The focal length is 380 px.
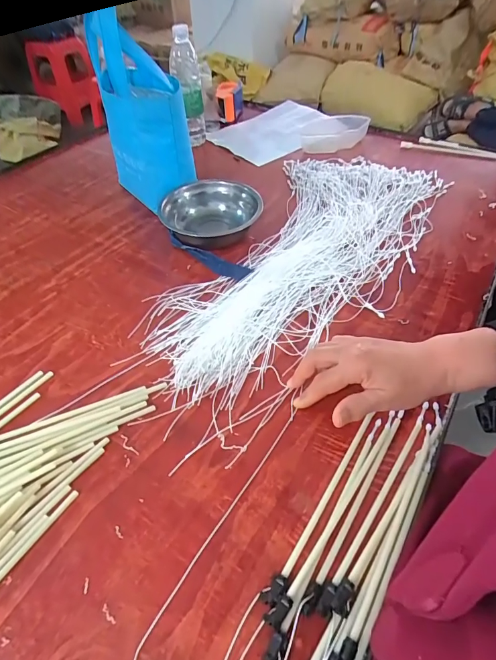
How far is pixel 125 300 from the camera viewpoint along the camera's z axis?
0.527 meters

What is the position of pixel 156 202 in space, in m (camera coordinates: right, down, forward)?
(-0.161, -0.225, 0.666)

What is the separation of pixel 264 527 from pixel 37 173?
2.565ft

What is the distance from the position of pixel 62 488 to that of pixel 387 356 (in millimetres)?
333

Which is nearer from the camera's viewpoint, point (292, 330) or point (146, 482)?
point (146, 482)

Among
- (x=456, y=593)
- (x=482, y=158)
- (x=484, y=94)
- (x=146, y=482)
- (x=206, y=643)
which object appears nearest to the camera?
(x=456, y=593)

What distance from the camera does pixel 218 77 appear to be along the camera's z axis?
2418 mm

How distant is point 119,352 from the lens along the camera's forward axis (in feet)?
1.523

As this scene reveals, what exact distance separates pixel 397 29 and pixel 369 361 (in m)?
2.331

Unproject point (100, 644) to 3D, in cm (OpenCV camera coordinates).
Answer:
(-11.0, 23.4, 28.1)

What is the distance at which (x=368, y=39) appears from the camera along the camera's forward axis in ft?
6.587

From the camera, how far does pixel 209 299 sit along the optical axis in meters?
0.518

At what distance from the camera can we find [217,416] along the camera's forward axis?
0.401m

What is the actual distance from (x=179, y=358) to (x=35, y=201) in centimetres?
49.5

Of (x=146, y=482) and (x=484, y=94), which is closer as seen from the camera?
(x=146, y=482)

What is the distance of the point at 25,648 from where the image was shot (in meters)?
0.280

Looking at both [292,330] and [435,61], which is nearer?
[292,330]

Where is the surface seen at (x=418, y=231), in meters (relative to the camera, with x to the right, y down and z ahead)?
(0.278, -0.160, 0.615)

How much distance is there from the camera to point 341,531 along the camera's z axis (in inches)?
12.94

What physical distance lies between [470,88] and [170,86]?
2.083 meters

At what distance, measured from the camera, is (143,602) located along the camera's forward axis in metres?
0.298

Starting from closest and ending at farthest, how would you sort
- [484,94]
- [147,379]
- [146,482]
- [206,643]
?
[206,643] → [146,482] → [147,379] → [484,94]

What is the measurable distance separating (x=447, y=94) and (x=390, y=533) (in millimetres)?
2419
